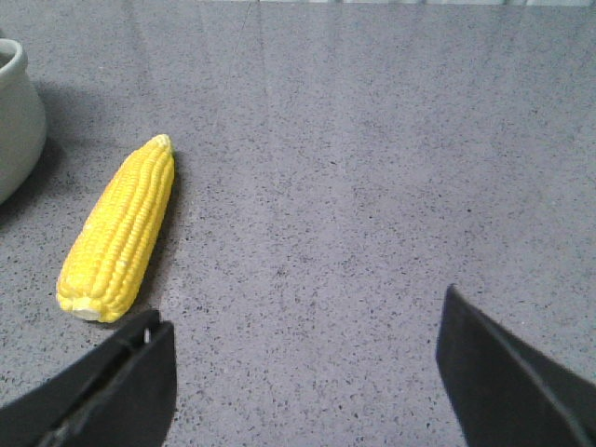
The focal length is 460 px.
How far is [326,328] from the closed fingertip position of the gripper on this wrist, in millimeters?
202

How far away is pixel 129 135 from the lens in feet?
1.52

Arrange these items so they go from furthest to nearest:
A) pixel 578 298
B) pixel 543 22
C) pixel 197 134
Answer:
1. pixel 543 22
2. pixel 197 134
3. pixel 578 298

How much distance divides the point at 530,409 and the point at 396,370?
230 millimetres

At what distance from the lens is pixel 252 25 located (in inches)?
24.64

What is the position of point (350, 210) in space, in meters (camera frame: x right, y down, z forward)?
(0.047, -0.002, 0.387)

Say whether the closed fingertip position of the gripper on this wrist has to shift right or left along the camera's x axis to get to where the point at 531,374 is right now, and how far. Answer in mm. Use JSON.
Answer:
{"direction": "right", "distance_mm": 37}

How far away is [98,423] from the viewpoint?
78mm

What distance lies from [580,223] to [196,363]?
0.32m

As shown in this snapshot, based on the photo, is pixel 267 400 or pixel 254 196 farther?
pixel 254 196

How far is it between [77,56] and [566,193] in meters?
0.56

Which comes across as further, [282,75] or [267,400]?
[282,75]

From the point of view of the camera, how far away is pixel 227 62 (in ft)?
1.83

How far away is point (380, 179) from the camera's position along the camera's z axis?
0.41m

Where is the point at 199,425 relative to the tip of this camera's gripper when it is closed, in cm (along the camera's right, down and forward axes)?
(-5.9, 9.3, 15.5)

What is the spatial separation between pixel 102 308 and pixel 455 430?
0.23 metres

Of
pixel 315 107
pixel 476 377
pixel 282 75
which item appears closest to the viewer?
pixel 476 377

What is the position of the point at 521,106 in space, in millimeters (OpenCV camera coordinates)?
(238, -112, 488)

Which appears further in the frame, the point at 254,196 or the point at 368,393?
the point at 254,196

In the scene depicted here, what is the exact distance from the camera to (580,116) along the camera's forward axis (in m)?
0.47

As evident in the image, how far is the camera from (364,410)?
275mm

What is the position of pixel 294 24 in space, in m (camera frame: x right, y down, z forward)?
(0.000, -0.256, 0.627)

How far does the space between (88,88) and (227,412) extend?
1.337 feet

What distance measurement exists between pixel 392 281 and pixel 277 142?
18.8 cm

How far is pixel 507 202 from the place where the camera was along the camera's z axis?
1.285ft

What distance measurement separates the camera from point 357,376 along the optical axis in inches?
11.38

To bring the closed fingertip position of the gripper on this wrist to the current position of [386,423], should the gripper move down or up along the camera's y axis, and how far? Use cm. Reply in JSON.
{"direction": "down", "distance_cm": 9.1}
